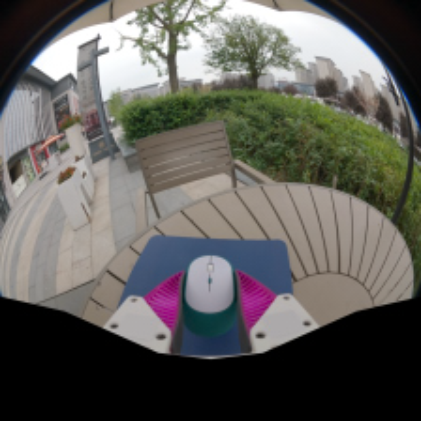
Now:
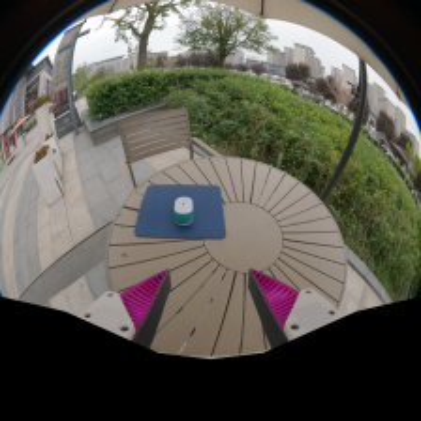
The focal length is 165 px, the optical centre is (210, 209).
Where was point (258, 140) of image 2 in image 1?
[309, 162]
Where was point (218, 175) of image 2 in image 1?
[280, 218]
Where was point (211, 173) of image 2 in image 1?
[267, 214]
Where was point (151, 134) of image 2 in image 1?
[179, 156]
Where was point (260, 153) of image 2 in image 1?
[312, 178]
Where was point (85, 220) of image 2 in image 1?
[109, 253]
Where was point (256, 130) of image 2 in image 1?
[305, 151]
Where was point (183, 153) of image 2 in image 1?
[225, 181]
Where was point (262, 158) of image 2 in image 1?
[315, 184]
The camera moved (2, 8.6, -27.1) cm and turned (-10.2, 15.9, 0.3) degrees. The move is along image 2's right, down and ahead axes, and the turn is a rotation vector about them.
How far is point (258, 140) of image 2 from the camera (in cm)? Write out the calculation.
In image 1: (309, 162)
Lens distortion: too large to triangulate
Depth ≈ 178.9 cm
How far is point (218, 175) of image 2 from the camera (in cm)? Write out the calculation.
In image 1: (280, 218)
Lens distortion: too large to triangulate
Depth ≈ 61.8 cm
